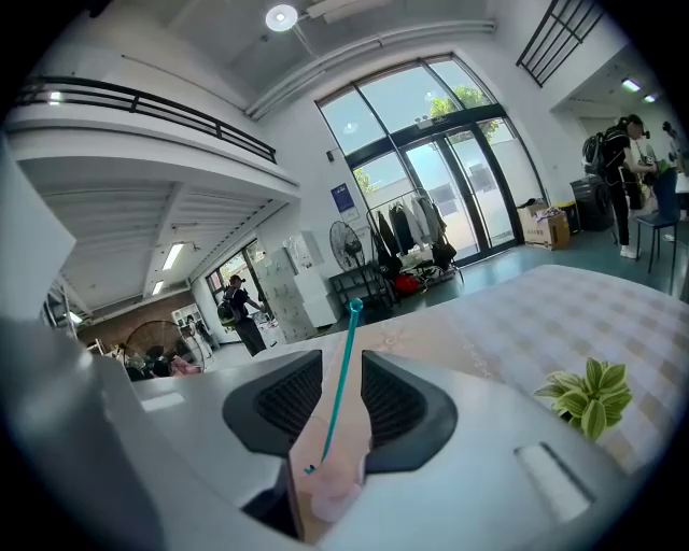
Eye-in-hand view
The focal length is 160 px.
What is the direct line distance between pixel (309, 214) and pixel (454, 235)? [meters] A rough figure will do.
Around 2.68 meters
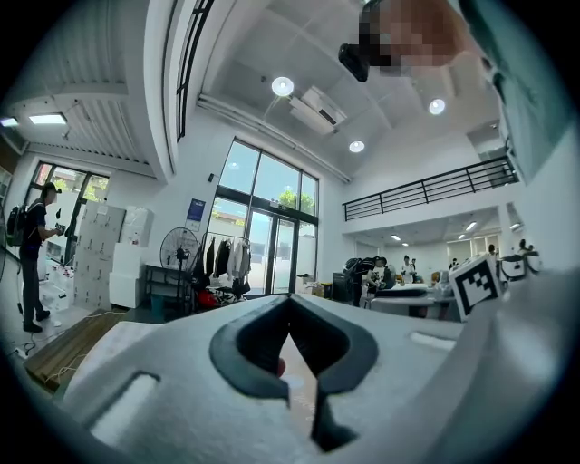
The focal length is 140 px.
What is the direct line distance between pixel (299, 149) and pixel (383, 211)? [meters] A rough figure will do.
Around 3.57 meters
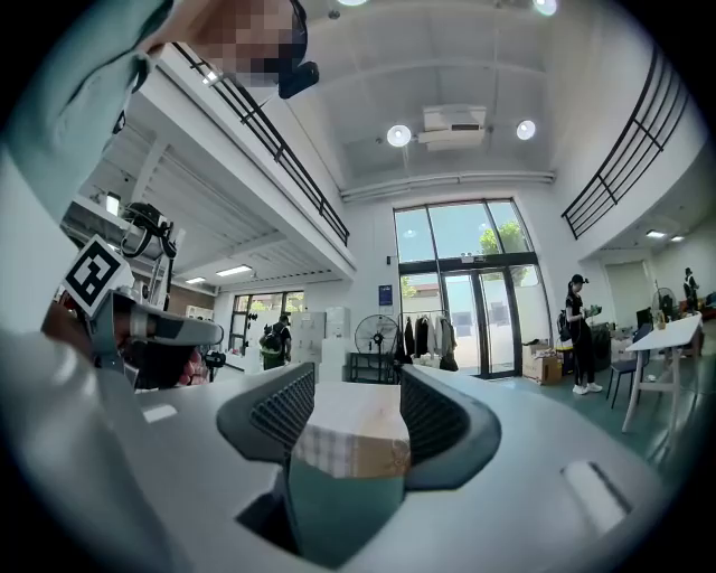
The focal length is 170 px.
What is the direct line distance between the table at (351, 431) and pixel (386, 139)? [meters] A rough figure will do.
Around 5.18 meters
